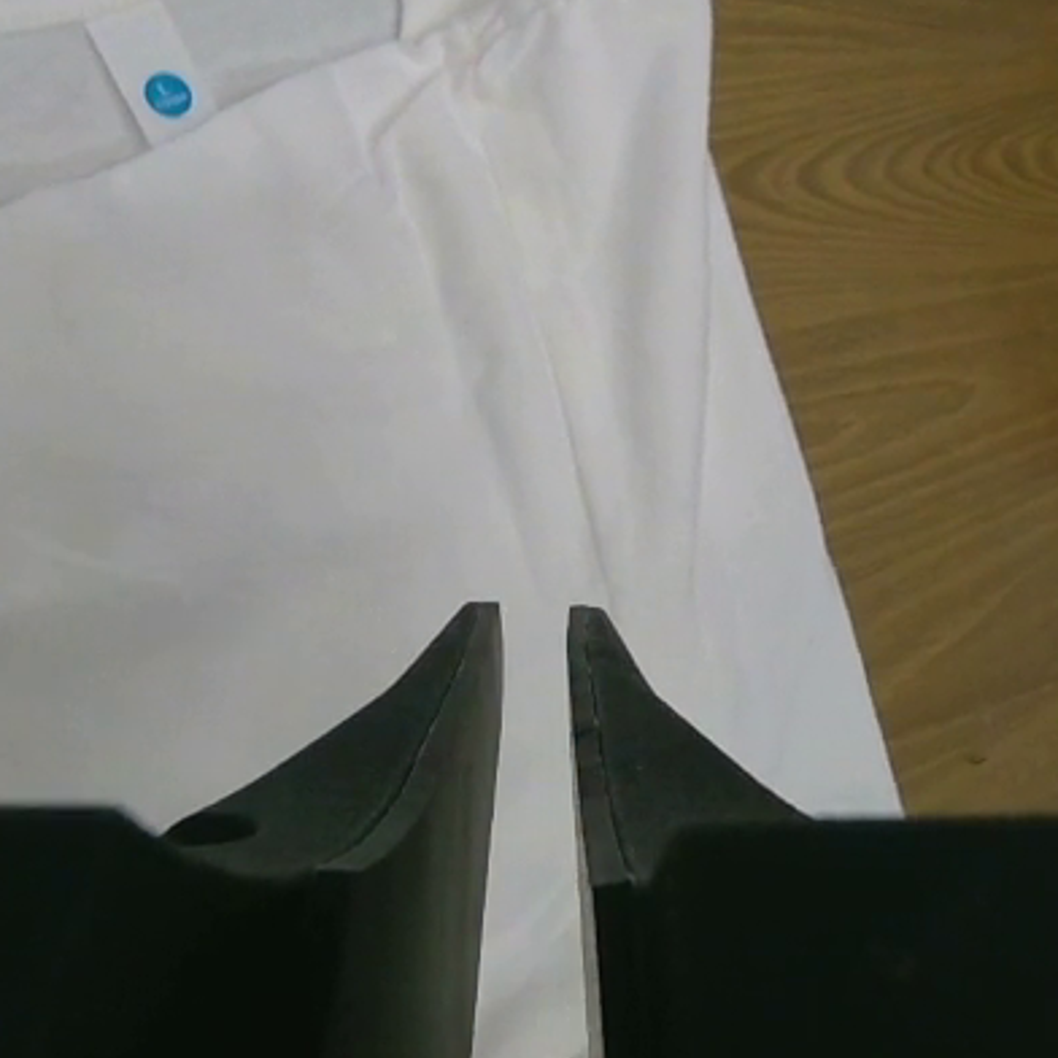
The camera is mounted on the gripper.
### Which half, top or bottom, does the white t-shirt at pixel (x=128, y=425) occupy after the frame is given a three-quarter turn anticlockwise?
top

### To put the white t-shirt at pixel (x=128, y=425) dead centre, is aiming the camera a bit more to the left the correct fix?
yes

### To turn away from the small white tag at pixel (x=141, y=47), should the wrist camera pan left or right?
right

